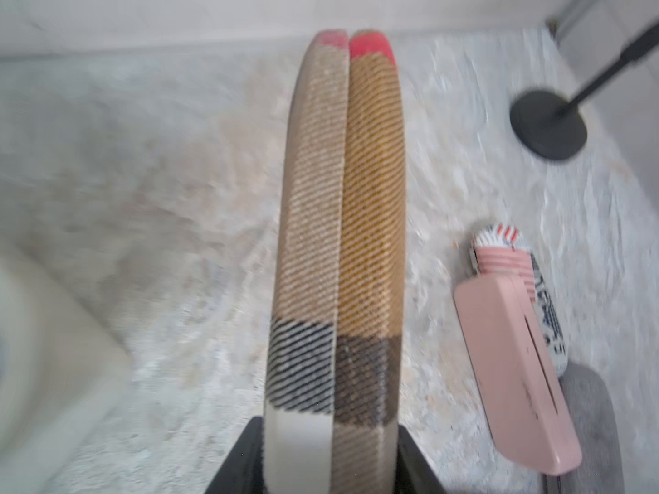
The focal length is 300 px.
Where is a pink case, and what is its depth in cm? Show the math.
Position in the image: (514, 375)
Edges: (479, 388), (552, 364)
Size in pixels = sqrt((552 - 479)^2 + (388 - 364)^2) = 77 px
Physical size: about 6.8 cm
Distance = focal length * physical size / size in pixels = 300 * 6.8 / 77 = 26.5 cm
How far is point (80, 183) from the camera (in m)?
0.30
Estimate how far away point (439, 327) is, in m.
0.32
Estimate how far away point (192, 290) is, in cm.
28.9
